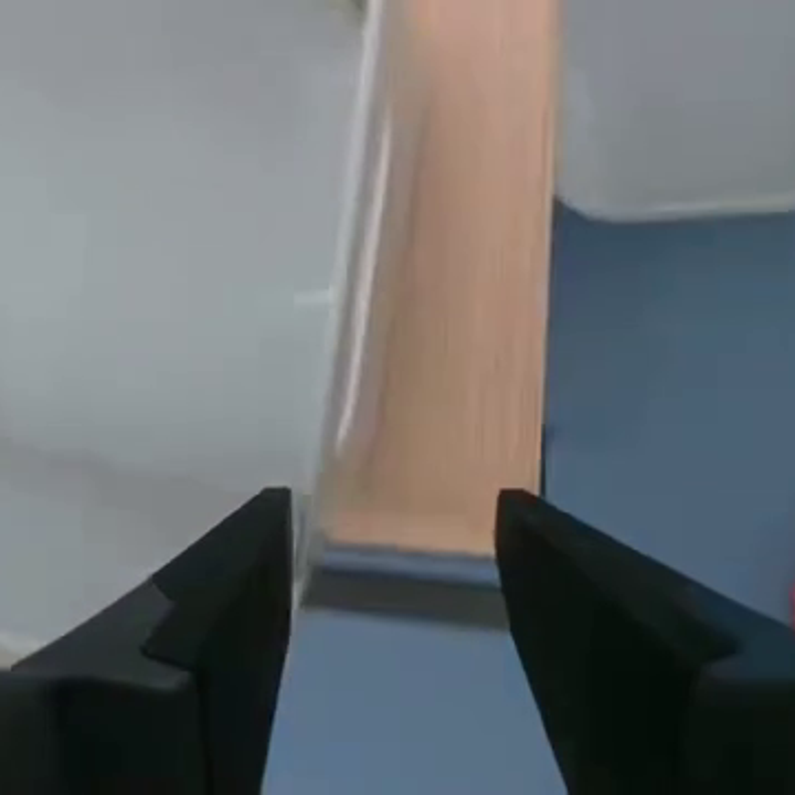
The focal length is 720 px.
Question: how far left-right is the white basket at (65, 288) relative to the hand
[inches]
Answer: My estimate is 3.5 in left.

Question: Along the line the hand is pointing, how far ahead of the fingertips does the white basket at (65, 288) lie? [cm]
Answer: That'd be 10.8 cm.

